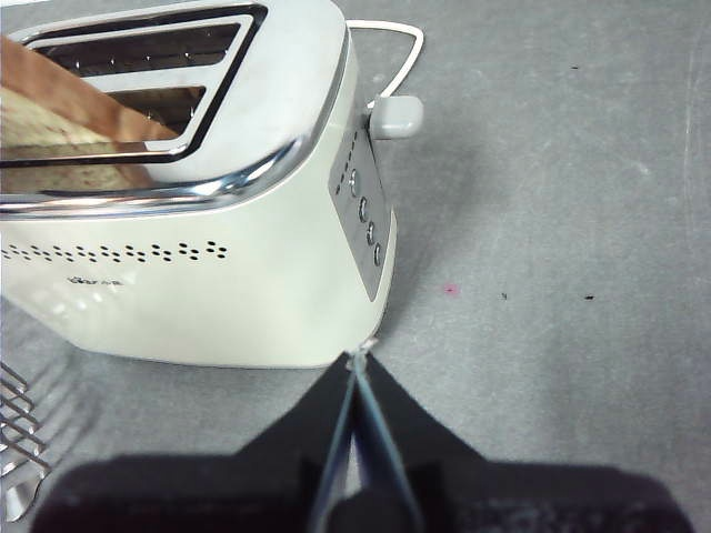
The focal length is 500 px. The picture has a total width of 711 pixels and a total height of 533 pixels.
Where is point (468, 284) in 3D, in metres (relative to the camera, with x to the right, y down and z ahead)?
(0.074, 0.014, 0.356)

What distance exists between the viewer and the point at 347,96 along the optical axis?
23.8 centimetres

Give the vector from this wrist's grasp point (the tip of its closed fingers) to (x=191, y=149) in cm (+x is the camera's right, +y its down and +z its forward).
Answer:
(-7.2, -7.4, 7.5)

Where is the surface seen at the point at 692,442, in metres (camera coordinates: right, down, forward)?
(0.178, 0.096, 0.272)

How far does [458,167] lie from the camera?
1.392ft

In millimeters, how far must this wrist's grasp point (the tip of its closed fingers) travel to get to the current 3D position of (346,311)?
159

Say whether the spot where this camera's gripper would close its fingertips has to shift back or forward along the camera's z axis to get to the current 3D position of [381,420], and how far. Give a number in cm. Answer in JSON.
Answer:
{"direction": "back", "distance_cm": 4.1}

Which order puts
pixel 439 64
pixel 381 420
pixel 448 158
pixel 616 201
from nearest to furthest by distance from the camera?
pixel 381 420, pixel 616 201, pixel 448 158, pixel 439 64

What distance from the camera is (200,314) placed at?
0.28 meters

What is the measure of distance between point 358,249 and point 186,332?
0.12m

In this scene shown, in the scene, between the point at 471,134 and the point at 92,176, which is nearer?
the point at 92,176

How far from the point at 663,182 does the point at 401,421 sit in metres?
0.36

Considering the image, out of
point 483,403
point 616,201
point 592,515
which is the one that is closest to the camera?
point 592,515

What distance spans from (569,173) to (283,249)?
267mm

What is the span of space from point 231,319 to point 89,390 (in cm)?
17.5

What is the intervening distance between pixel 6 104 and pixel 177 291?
10.8cm

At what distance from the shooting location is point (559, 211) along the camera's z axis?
0.38 metres

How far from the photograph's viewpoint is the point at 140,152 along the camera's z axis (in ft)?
0.70

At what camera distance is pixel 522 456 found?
11.23 inches

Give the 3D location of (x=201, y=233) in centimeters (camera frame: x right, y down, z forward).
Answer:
(-6.8, -1.3, 21.1)

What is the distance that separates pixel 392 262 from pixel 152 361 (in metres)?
0.20

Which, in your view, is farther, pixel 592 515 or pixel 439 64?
pixel 439 64

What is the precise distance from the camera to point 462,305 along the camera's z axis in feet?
1.14

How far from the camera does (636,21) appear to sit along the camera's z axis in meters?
0.48

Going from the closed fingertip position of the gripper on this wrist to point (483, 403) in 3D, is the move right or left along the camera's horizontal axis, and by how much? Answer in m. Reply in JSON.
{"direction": "right", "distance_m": 0.073}

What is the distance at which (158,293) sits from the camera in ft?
0.86

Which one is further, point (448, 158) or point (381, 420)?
point (448, 158)
